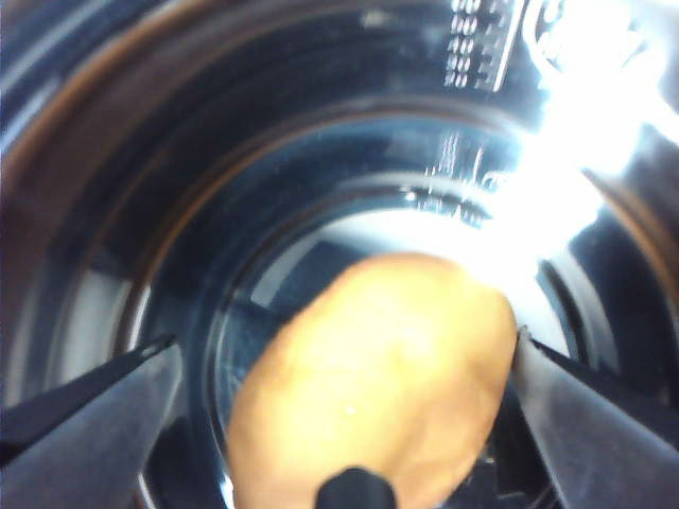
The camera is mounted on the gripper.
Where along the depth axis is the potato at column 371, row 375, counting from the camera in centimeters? 10.0 cm
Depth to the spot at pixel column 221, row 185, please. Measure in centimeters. 16.1 cm
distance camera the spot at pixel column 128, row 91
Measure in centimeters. 12.5 cm
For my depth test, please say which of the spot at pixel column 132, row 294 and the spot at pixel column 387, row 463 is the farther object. the spot at pixel column 132, row 294
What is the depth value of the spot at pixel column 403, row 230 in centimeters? 17.8 cm
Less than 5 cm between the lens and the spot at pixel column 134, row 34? no
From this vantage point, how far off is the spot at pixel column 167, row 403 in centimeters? 12.0 cm
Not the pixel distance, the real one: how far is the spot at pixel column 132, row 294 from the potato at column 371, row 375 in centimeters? 9.9 cm
